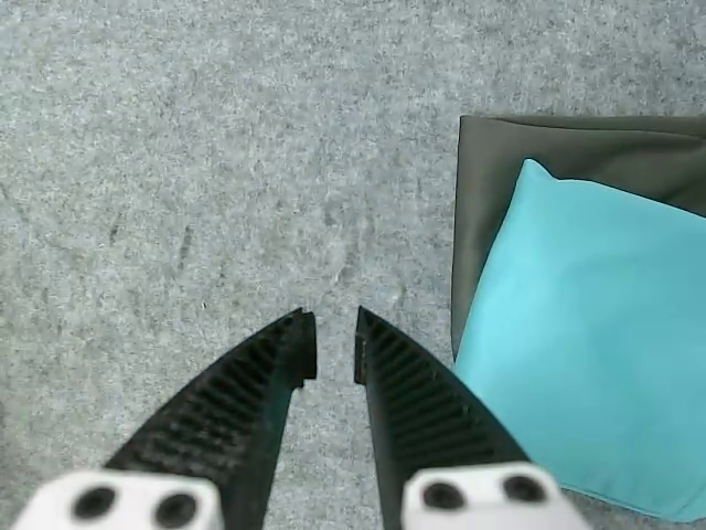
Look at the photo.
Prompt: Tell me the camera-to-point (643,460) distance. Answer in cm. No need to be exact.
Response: 24

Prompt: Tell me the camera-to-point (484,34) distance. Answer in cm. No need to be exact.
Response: 27

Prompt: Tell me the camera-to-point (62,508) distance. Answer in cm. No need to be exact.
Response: 7

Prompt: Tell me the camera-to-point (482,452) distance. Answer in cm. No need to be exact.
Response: 9

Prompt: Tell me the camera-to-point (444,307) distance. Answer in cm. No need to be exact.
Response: 28

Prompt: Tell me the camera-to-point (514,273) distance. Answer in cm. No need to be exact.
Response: 24

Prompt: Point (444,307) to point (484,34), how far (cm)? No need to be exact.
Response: 15

